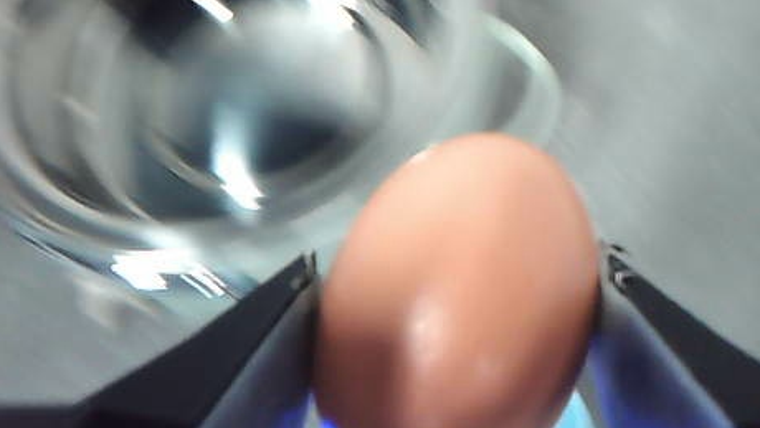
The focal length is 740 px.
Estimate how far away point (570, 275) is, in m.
0.13
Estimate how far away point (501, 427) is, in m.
0.12
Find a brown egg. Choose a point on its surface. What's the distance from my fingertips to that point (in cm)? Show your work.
Where the fingertips would meet: at (455, 270), depth ≈ 13.4 cm
Brown egg: at (460, 298), depth ≈ 12.1 cm
Ahead = object depth - fingertip depth = 12.1 - 13.4 = -1.3 cm
Right of the fingertips ≈ 0.1 cm
Down from the fingertips ≈ 0.2 cm
Total distance = sqrt(ahead^2 + right^2 + down^2) = sqrt((-1.3)^2 + 0.1^2 + 0.2^2) = 1.3 cm
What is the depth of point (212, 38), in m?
0.41
